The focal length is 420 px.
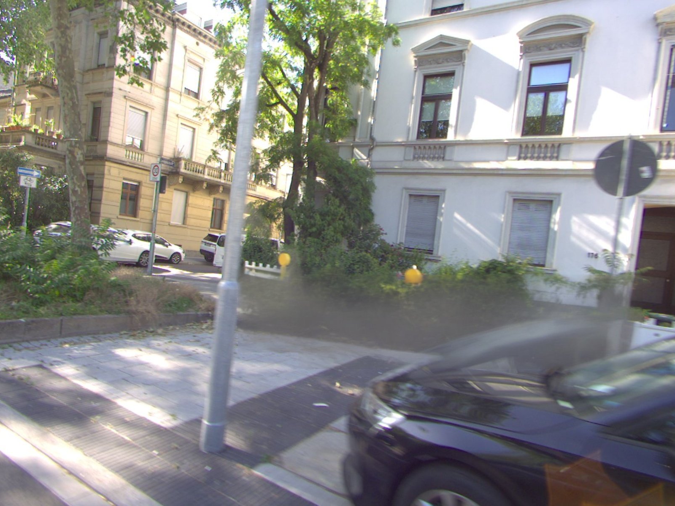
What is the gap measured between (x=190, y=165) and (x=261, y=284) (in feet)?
66.7

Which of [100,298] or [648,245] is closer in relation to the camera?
[100,298]

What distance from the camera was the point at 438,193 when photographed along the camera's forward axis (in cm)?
1309

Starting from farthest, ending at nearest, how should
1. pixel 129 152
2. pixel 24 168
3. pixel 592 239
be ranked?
pixel 129 152
pixel 24 168
pixel 592 239

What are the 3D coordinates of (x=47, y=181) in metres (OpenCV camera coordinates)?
(-14.60, -3.47, 21.05)

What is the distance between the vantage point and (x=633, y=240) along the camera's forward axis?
10.4m

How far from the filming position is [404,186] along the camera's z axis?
13675 mm

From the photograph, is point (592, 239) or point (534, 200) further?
point (534, 200)

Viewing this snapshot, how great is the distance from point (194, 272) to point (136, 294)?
12838 mm

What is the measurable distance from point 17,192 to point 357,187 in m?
19.0

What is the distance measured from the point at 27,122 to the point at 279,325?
2883 cm

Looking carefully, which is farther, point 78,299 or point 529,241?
point 529,241

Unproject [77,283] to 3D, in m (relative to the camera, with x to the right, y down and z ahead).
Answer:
(-3.77, 0.44, 6.04)

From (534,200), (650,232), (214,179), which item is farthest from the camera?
(214,179)

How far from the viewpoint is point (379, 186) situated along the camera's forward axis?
1415cm

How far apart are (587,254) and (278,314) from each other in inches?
339

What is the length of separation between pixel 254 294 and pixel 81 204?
5514 millimetres

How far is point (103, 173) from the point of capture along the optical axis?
2273 centimetres

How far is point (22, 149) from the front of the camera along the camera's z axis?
2230cm

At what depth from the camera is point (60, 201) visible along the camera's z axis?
68.7 ft

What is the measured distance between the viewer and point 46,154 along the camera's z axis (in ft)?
76.3

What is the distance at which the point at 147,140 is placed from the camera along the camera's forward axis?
24.4 m

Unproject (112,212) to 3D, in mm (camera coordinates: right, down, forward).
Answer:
(-12481, -2138, 23147)
